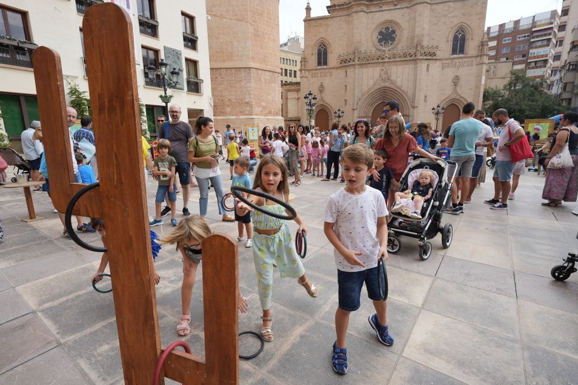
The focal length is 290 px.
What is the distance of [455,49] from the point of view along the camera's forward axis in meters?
33.7

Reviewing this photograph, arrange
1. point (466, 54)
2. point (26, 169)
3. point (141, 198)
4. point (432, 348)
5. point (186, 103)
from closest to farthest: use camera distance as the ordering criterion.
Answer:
point (141, 198)
point (432, 348)
point (26, 169)
point (186, 103)
point (466, 54)

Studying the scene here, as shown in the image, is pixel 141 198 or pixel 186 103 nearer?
pixel 141 198

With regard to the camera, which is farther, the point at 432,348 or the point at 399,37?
the point at 399,37

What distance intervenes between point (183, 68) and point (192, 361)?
68.3 ft

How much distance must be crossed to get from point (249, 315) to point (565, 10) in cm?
7220

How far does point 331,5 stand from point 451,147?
38.0m

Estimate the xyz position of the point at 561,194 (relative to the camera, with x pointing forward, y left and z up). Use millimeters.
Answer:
(6186, -5671, -40)

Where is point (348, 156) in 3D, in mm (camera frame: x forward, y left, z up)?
(1948, -398, 243)

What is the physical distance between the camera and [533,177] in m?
10.0

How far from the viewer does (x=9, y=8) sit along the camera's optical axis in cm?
1136

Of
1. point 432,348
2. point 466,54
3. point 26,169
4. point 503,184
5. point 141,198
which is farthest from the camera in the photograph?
point 466,54

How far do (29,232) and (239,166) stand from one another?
3.96 m

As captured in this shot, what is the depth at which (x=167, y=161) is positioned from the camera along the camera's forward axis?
5185 millimetres

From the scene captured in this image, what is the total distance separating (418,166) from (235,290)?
449 cm

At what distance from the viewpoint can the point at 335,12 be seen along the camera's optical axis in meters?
36.0

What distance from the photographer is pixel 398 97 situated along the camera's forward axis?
3521 cm

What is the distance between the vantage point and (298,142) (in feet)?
31.6

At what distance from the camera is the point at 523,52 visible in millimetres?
62993

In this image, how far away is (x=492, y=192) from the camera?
7.91 meters

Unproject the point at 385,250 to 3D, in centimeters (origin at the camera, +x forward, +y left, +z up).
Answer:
(206, -67, -41)

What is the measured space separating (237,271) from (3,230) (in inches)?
243

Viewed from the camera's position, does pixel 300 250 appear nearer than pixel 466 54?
Yes
